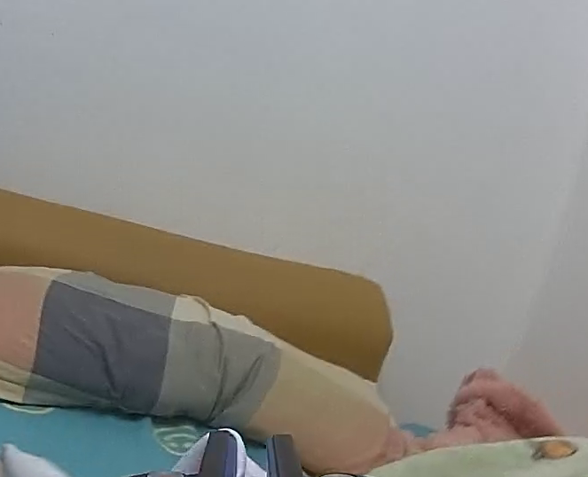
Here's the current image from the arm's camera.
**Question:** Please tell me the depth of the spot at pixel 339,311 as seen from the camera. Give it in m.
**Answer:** The spot at pixel 339,311 sits about 1.205m away.

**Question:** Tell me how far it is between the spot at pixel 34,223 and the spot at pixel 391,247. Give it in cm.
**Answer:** Estimated: 69.0cm.

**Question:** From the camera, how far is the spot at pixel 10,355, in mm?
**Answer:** Close to 697mm.

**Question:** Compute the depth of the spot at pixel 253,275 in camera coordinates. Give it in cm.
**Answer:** 116.6cm from the camera.

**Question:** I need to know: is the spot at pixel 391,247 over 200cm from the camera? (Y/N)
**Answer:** N

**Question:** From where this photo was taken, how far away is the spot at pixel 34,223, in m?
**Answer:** Somewhere near 1.022m.

